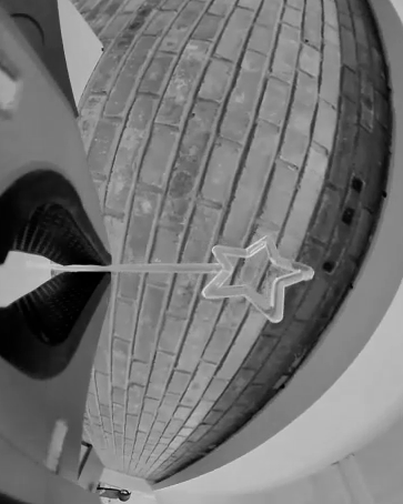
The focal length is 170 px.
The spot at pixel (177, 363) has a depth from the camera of 0.39 m.
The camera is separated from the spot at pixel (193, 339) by 0.37 m.
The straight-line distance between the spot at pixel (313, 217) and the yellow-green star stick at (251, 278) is 0.18 m.
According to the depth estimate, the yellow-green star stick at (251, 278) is 0.33 m from the camera.
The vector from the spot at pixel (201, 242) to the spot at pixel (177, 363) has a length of 0.33 m.
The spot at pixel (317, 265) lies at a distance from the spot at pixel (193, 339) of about 0.33 m.
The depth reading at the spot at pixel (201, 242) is 0.32 m.
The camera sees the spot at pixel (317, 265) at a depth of 0.33 m.
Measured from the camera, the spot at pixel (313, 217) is 0.31 m away.
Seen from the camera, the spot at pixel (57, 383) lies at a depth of 0.03 m.
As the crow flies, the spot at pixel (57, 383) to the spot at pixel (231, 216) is 0.31 m.
